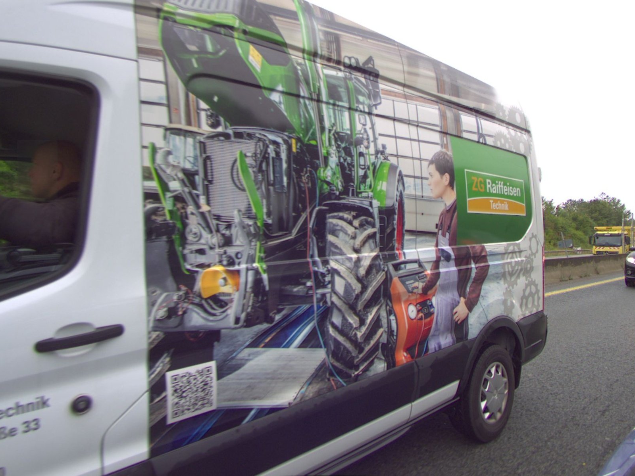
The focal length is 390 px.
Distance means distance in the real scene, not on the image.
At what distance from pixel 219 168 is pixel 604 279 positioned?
665 inches

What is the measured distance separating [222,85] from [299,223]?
24.9 inches

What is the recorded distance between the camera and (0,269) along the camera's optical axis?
1337 millimetres

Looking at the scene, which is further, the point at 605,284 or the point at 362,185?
the point at 605,284

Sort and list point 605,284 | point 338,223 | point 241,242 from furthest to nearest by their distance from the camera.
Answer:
point 605,284 → point 338,223 → point 241,242

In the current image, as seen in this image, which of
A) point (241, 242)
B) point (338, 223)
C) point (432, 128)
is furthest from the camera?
point (432, 128)

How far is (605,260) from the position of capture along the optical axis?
58.0 feet

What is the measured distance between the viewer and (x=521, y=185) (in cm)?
323

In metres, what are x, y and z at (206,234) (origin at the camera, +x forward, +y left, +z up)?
(1.38, 0.38, 0.01)

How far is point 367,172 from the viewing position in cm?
184

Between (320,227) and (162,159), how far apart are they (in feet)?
2.56

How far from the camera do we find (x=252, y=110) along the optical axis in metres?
1.75

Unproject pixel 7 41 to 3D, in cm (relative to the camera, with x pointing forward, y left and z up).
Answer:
(122, 94, 57)

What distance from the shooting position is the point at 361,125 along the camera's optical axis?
1.96 metres

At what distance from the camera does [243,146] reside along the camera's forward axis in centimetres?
152

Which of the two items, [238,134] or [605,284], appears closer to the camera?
[238,134]

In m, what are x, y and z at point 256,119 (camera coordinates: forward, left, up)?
(1.70, 0.26, 0.49)

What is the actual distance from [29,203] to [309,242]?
3.37ft

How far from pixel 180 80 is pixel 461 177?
1878mm

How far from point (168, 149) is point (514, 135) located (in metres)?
2.87

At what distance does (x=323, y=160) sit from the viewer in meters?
1.75

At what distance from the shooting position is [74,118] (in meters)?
1.37

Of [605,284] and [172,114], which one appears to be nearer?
[172,114]
